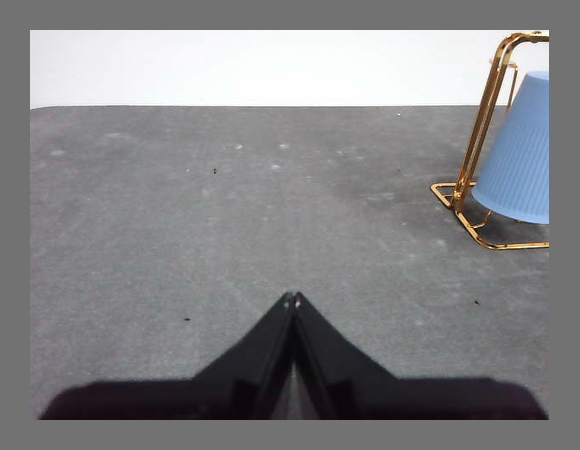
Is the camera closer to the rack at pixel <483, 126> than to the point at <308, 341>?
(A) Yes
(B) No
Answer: (B) No
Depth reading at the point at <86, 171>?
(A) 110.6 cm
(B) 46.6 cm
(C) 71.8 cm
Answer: (B) 46.6 cm
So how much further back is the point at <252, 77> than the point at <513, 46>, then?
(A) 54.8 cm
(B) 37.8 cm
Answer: (B) 37.8 cm
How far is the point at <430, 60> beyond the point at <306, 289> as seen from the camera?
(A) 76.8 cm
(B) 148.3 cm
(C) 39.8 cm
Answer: (C) 39.8 cm
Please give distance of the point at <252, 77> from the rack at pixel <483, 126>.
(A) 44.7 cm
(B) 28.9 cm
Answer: (A) 44.7 cm
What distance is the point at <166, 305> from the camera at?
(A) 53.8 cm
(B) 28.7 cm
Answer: (B) 28.7 cm
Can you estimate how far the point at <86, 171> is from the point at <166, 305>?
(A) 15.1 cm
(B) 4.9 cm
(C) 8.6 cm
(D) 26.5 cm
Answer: (D) 26.5 cm
